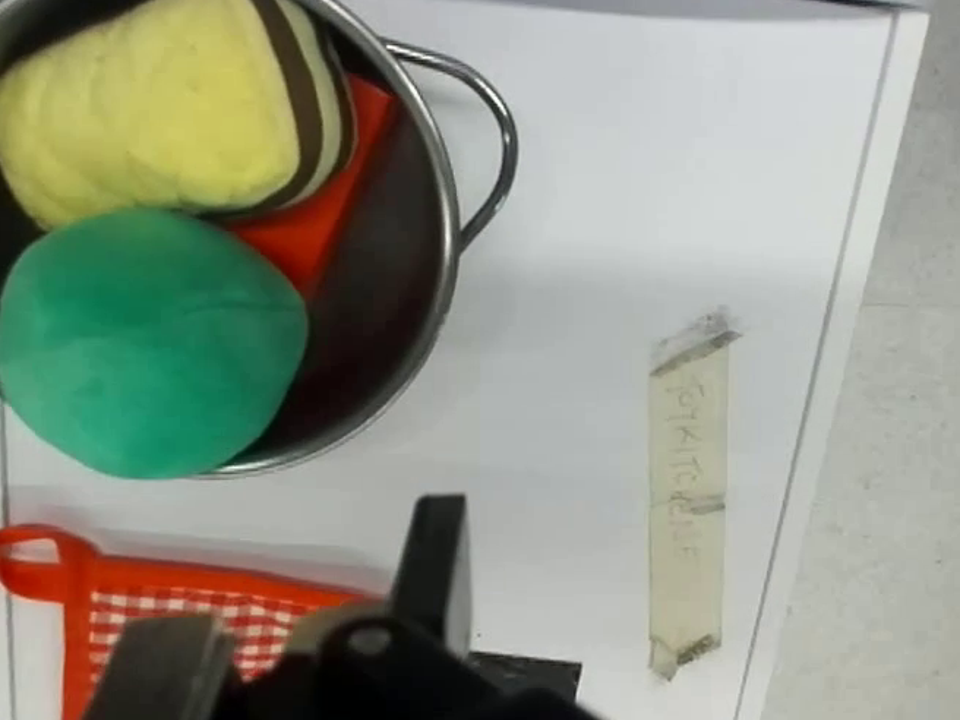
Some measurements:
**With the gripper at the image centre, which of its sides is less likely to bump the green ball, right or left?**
right

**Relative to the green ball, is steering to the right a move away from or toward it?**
away from

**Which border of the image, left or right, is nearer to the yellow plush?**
left

